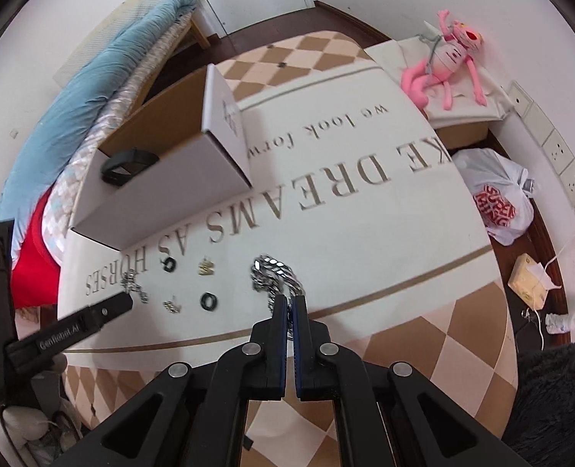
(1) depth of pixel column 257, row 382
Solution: About 6.5 centimetres from the camera.
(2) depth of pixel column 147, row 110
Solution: About 20.0 centimetres from the camera.
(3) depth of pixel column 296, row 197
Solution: About 17.9 centimetres from the camera.
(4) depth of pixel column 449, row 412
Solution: About 4.0 centimetres from the camera.
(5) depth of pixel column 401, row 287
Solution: About 13.4 centimetres from the camera.
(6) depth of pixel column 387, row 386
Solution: About 6.1 centimetres from the camera.
